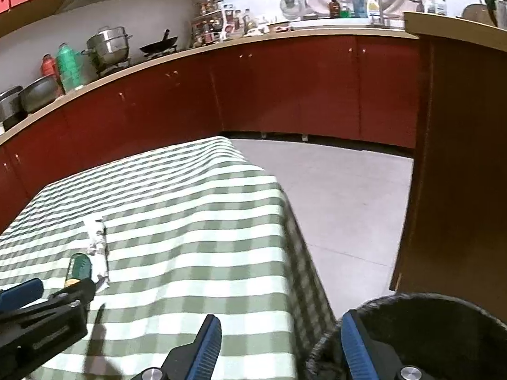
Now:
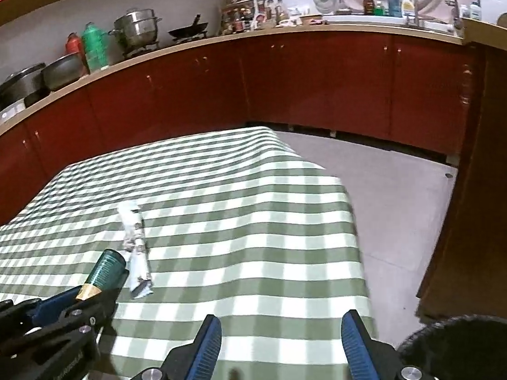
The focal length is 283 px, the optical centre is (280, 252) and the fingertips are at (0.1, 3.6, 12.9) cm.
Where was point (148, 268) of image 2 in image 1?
[106, 267]
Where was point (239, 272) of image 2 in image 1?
[177, 263]
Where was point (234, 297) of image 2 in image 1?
[170, 283]
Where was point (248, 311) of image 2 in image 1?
[180, 294]
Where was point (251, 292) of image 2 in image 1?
[183, 278]
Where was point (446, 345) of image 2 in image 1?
[393, 325]
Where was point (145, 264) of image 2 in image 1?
[104, 264]
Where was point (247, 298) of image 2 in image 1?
[179, 283]
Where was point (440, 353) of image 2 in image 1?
[387, 333]
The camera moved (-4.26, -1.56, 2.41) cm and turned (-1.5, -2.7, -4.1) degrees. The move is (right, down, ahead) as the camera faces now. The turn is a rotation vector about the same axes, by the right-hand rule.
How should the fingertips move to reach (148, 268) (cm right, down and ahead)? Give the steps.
In image 1: (106, 267)
Lens distortion: too large to triangulate
Estimated depth: about 19.8 cm
Right of the camera: about -10.1 cm
Down from the camera: about 1.3 cm
From the fingertips = (right, down, depth) - fingertips = (-10.1, 1.3, 19.8) - (0.1, 3.6, 12.9) = (-10.2, -2.3, 6.9) cm
Would the fingertips close on that exact spot? no
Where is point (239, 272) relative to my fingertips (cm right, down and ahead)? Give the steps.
In image 1: (177, 263)
Lens distortion: too large to triangulate
Estimated depth: about 18.4 cm
Right of the camera = (x - centre x) * depth / focal length = (239 - 280) * 18.4 / 283 = -2.7 cm
Down from the camera = (y - centre y) * depth / focal length = (272 - 252) * 18.4 / 283 = 1.3 cm
From the fingertips = (right, down, depth) - fingertips = (-2.7, 1.3, 18.4) - (0.1, 3.6, 12.9) = (-2.8, -2.3, 5.5) cm
Would the fingertips close on that exact spot? no
